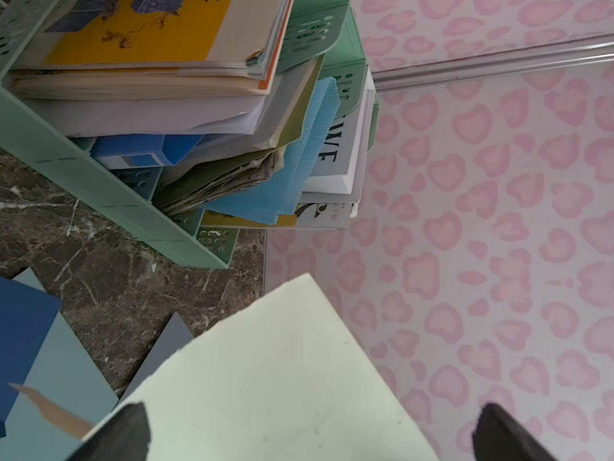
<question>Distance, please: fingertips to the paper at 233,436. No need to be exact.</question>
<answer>6 centimeters</answer>
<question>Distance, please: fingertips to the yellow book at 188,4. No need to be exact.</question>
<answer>34 centimeters</answer>
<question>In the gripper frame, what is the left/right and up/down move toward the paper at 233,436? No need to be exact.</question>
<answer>3 centimeters to the left; 5 centimeters down</answer>
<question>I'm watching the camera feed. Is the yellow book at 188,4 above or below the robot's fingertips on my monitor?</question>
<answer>above</answer>
